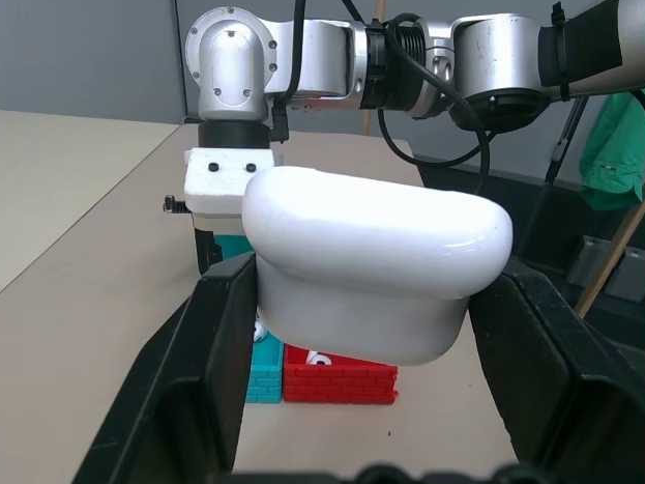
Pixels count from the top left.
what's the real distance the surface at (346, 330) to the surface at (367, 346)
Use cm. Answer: 0.7
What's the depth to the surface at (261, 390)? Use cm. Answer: 23.5
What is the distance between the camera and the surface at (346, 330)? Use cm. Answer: 9.3
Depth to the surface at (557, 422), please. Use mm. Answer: 63
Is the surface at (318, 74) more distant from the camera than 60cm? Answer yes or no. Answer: no
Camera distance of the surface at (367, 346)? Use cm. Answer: 9.4
